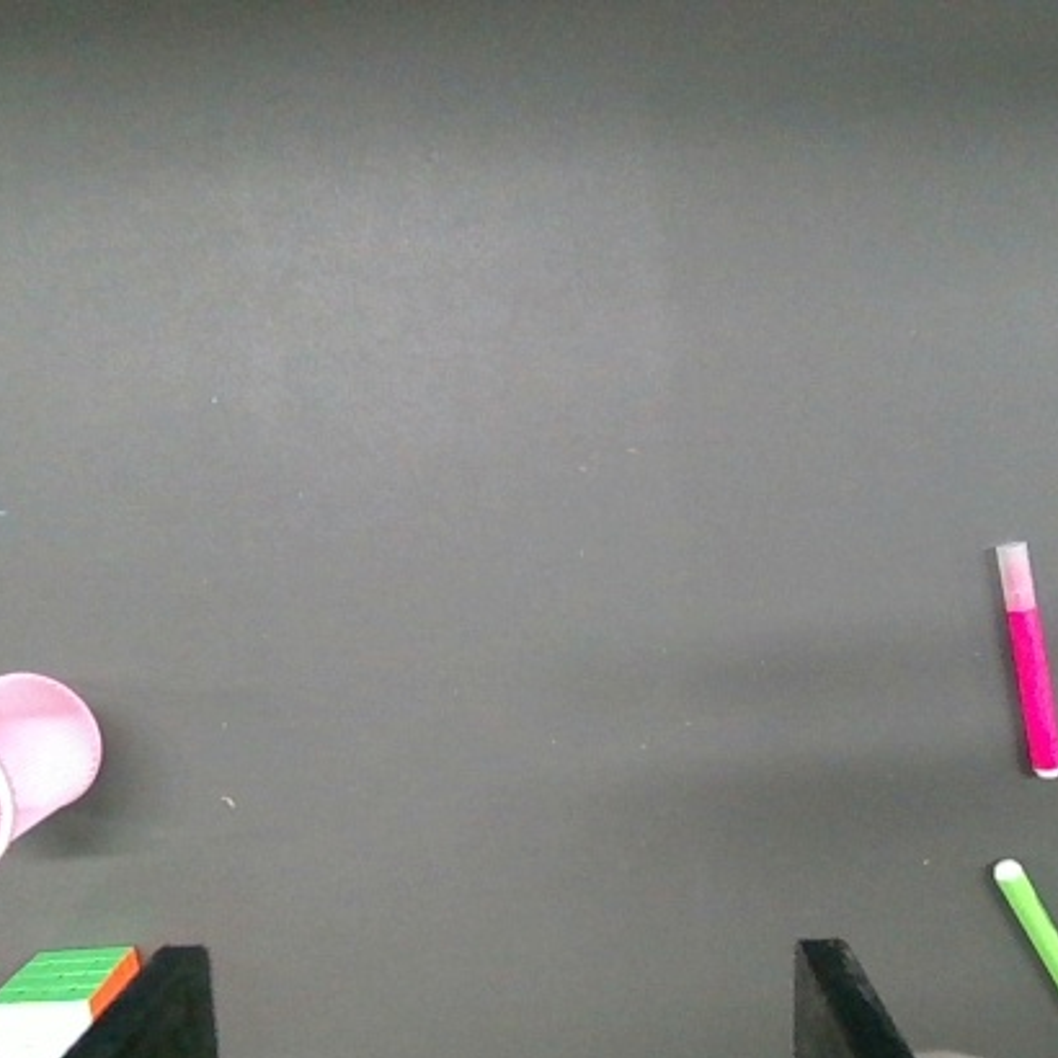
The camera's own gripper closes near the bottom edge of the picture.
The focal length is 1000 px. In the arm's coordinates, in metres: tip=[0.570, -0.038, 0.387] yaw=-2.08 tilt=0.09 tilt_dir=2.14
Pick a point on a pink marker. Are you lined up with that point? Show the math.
Pink marker: pixel (1028, 661)
Where the gripper would land: (580, 628)
Gap right in the image ≈ 0.239 m
Gap up in the image ≈ -0.019 m
Image right, in the arm's axes = (cos(yaw), sin(yaw)) = (cos(-2.08), sin(-2.08)) = (-0.487, -0.873)
Image up, in the arm's axes = (-sin(yaw), cos(yaw)) = (0.873, -0.487)
Move = gap right * image right + gap up * image up = 0.239 * (-0.487, -0.873) + (-0.019) * (0.873, -0.487) = (-0.133, -0.199) m
Goal = tip + move = (0.570, -0.038) + (-0.133, -0.199) = (0.437, -0.237) m
Distance to move = sqrt((-0.133)^2 + (-0.199)^2) = 0.239 m
Lined up (within 0.02 m)? 0.239 >= 0.02, so no
